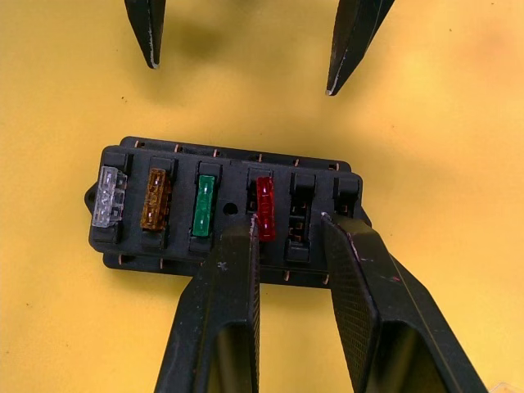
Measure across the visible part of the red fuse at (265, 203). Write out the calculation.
Real span ≈ 2.1 cm
Opposite edges: (265, 177), (265, 241)
Apparent span = 241 − 177 = 64 px
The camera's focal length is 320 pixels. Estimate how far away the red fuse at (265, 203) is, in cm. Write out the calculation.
Distance = focal length × real span ÷ apparent span = 320 × 2.1 ÷ 64 = 10.5 cm
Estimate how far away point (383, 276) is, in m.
0.07
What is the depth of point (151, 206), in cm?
10.0
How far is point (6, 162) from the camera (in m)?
0.13
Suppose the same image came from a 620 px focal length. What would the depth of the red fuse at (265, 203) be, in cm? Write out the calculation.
Distance = focal length × real span ÷ apparent span = 620 × 2.1 ÷ 64 = 20.3 cm
